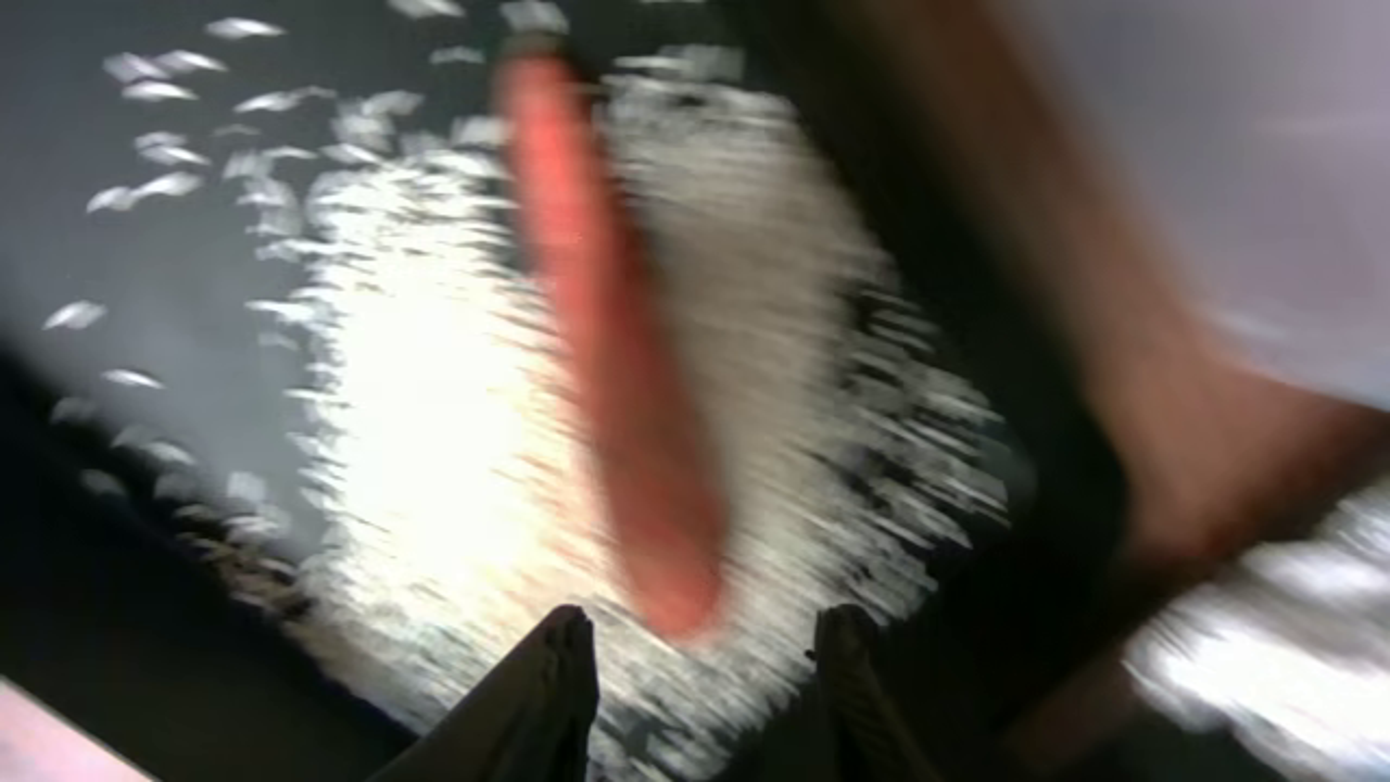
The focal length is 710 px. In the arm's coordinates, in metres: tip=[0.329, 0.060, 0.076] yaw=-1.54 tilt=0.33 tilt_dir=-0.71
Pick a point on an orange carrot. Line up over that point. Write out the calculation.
Orange carrot: pixel (667, 513)
Spot straight below the gripper: (635, 499)
Offset right in the picture: about 0.007 m
Offset up in the picture: about -0.003 m
Picture right, in the arm's axes = (cos(yaw), sin(yaw)) = (cos(-1.54), sin(-1.54)) = (0.031, -1.000)
Picture up, in the arm's axes = (-sin(yaw), cos(yaw)) = (1.000, 0.031)
Move = offset right * picture right + offset up * picture up = 0.007 * (0.031, -1.000) + (-0.003) * (1.000, 0.031) = (-0.003, -0.007) m
Target = tip + move = (0.329, 0.060) + (-0.003, -0.007) = (0.326, 0.053) m
Length of the move = sqrt((-0.003)^2 + (-0.007)^2) = 0.008 m
Lined up already (within 0.02 m)? 0.008 < 0.02, so yes
